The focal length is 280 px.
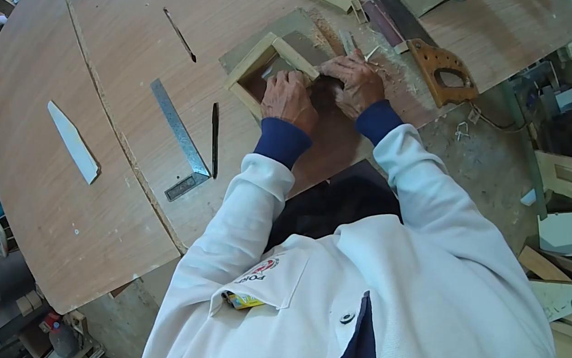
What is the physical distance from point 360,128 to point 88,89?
0.668 meters

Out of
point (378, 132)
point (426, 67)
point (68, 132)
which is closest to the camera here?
point (378, 132)

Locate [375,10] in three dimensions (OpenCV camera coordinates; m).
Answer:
(0.173, -0.319, 0.441)

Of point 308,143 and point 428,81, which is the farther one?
point 428,81

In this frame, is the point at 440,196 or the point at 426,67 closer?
the point at 440,196

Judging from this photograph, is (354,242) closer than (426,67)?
Yes

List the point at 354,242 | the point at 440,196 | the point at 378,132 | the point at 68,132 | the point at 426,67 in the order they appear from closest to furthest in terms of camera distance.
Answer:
the point at 354,242 < the point at 440,196 < the point at 378,132 < the point at 426,67 < the point at 68,132

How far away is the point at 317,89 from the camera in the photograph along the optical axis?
46.7cm

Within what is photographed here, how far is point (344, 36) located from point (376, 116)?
0.674 ft

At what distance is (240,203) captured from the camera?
0.357 meters

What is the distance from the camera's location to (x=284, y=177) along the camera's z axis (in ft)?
1.209

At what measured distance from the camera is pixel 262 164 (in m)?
0.363

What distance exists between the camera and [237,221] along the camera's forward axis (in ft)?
1.151

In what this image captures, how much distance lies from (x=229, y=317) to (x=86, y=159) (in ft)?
1.946

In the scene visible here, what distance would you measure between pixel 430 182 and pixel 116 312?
216.0 centimetres

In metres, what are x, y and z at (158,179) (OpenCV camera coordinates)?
(-0.283, 0.000, 0.582)

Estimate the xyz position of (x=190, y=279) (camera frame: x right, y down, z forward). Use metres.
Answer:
(-0.118, 0.124, 0.318)

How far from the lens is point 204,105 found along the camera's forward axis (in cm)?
54.0

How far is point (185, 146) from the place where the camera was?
56.1 cm

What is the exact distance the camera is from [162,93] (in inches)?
21.67

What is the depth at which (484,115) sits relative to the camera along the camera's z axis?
1.164 metres

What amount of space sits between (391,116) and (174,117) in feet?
1.405

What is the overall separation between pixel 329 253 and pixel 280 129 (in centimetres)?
17.4
